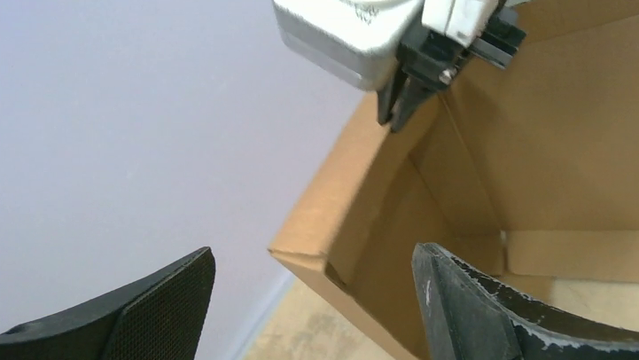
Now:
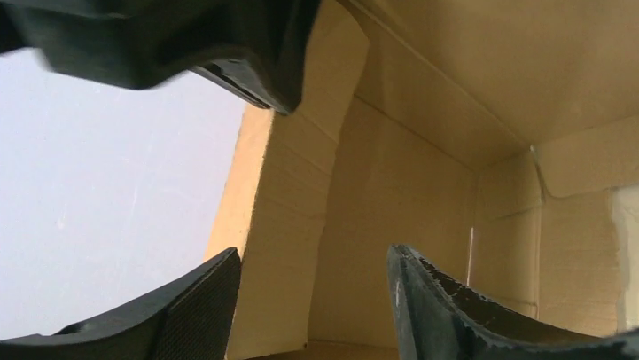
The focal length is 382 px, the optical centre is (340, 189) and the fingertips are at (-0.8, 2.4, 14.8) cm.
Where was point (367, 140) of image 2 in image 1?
[405, 185]
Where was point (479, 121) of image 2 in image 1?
[475, 200]
